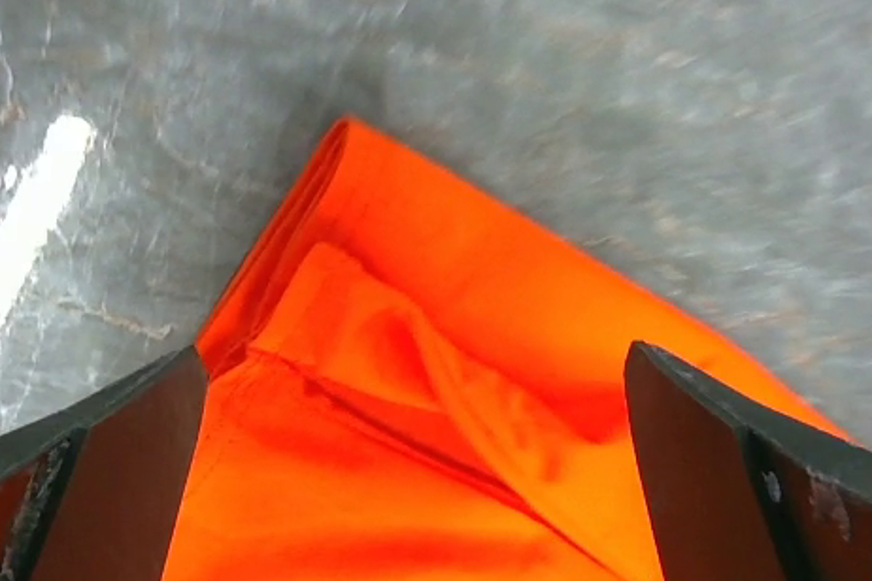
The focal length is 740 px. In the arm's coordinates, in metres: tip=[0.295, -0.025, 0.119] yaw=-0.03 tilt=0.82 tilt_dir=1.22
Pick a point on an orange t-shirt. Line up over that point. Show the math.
Orange t-shirt: at (416, 540)
Where the gripper would land: (323, 304)
Offset right in the picture ≈ 0.036 m
Offset up in the picture ≈ -0.089 m
Picture right, in the arm's axes = (cos(yaw), sin(yaw)) = (cos(-0.03), sin(-0.03)) = (1.000, -0.030)
Picture up, in the arm's axes = (-sin(yaw), cos(yaw)) = (0.030, 1.000)
Move = offset right × picture right + offset up × picture up = 0.036 × (1.000, -0.030) + (-0.089) × (0.030, 1.000) = (0.033, -0.090) m
Target = tip + move = (0.295, -0.025) + (0.033, -0.090) = (0.328, -0.115) m
Distance to move = √(0.033² + (-0.090)²) = 0.096 m
Lined up before the move (within 0.02 m)? 0.096 ≥ 0.02, so no
